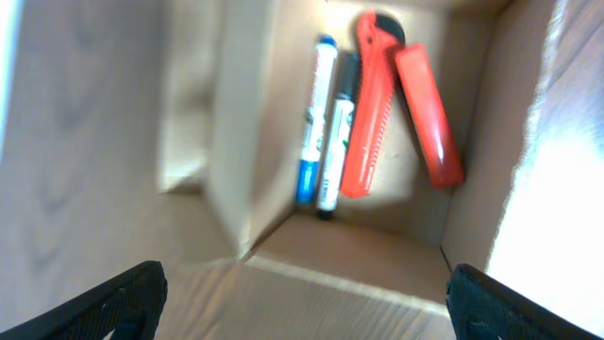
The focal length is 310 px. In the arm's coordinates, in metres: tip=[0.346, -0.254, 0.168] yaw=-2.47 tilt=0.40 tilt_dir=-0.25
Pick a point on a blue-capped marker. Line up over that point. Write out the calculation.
Blue-capped marker: pixel (326, 46)
Going straight down, the gripper lands at: (354, 182)
Gap right in the image ~ -0.025 m
Gap up in the image ~ 0.111 m
Image right, in the arm's axes = (cos(yaw), sin(yaw)) = (cos(-2.47), sin(-2.47)) = (-0.783, -0.622)
Image up, in the arm's axes = (-sin(yaw), cos(yaw)) = (0.622, -0.783)
Move = gap right * image right + gap up * image up = -0.025 * (-0.783, -0.622) + 0.111 * (0.622, -0.783) = (0.089, -0.071) m
New position = tip + move = (0.346, -0.254) + (0.089, -0.071) = (0.435, -0.325) m
Length of the move = sqrt(0.089**2 + (-0.071)**2) = 0.114 m
Already lined up (within 0.02 m)? 0.114 >= 0.02, so no
